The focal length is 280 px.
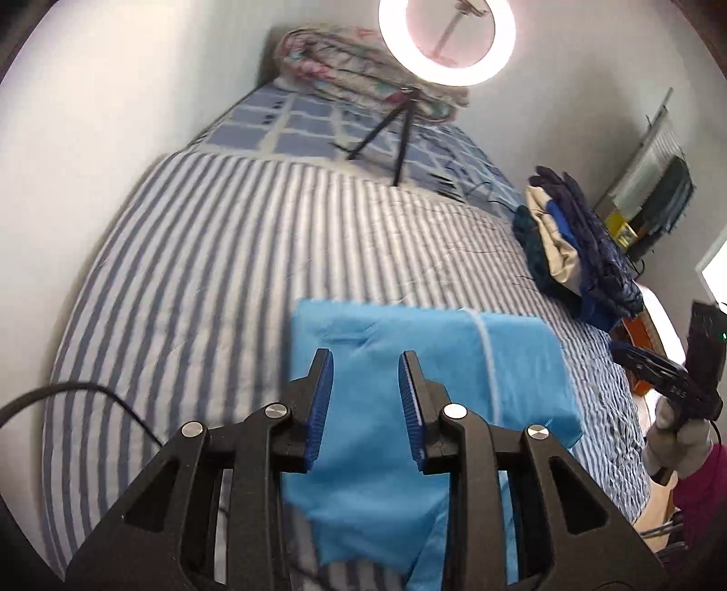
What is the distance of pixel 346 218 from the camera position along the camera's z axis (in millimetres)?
377

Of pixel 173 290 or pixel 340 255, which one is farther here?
pixel 340 255

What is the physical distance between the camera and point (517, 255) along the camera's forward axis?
0.508 metres

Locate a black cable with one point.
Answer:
[79, 386]

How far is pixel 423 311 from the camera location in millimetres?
267

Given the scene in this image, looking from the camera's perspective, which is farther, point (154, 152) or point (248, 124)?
point (248, 124)

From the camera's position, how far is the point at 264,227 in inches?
12.27

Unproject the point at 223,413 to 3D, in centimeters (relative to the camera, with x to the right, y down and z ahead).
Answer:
(-10.6, 9.5, 17.6)

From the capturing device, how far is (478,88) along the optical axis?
1.193 m

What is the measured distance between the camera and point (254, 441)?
0.205ft

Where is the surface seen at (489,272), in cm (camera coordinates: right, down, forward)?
(20.5, -2.4, 42.6)

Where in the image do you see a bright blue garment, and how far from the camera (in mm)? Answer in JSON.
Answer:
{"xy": [523, 363], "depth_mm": 256}

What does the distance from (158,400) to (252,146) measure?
463mm

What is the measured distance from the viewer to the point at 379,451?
175 millimetres

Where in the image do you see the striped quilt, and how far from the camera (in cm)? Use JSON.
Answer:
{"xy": [227, 249], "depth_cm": 27.3}

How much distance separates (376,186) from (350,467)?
1.388 feet

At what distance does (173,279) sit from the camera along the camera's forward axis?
0.745 ft

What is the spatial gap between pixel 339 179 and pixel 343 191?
32mm

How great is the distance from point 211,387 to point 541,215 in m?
0.616
